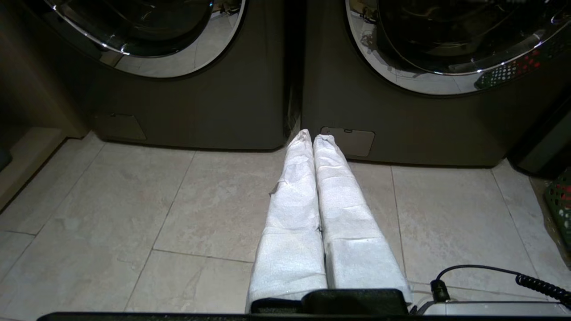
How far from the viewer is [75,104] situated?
949mm

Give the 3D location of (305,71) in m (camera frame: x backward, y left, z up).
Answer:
(-0.736, -0.052, 0.231)

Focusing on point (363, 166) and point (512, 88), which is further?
point (363, 166)

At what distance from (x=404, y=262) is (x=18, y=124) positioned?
1.338m

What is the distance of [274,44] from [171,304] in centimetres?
67.6

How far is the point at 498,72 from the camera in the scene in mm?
692

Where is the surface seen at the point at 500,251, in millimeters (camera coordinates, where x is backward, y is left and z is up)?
(-779, -583, -241)

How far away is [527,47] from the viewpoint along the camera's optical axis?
0.658m

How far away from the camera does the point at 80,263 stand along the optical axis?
2.543 feet

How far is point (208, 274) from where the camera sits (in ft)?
2.469

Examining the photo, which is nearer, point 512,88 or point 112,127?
point 512,88

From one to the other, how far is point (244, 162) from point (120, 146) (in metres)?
0.468

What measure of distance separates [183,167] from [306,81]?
20.11 inches

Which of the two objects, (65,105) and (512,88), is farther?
(65,105)

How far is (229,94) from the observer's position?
2.637ft

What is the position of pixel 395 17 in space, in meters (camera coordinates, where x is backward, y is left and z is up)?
(-0.631, -0.240, 0.316)

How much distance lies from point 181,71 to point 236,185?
373mm

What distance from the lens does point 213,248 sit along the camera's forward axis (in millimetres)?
799

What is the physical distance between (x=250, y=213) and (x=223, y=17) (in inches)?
20.49

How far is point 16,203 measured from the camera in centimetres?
90.0

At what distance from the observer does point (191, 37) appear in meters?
0.690
